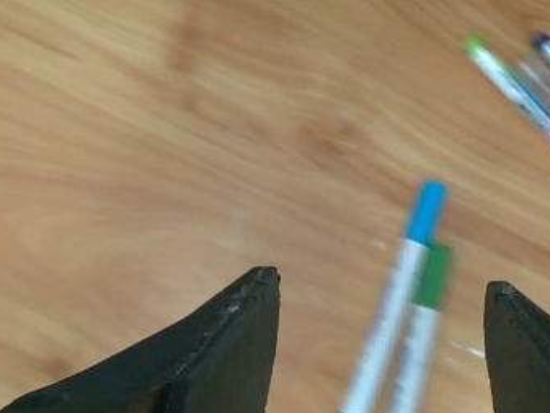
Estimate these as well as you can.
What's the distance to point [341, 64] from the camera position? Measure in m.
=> I'd estimate 0.321 m.
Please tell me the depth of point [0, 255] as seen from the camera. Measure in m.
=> Close to 0.331 m.
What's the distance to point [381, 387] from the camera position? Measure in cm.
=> The camera is 29.8 cm from point [381, 387].
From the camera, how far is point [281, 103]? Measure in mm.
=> 322 mm from the camera.
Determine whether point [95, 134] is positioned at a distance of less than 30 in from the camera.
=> yes
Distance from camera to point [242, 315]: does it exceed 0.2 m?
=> no
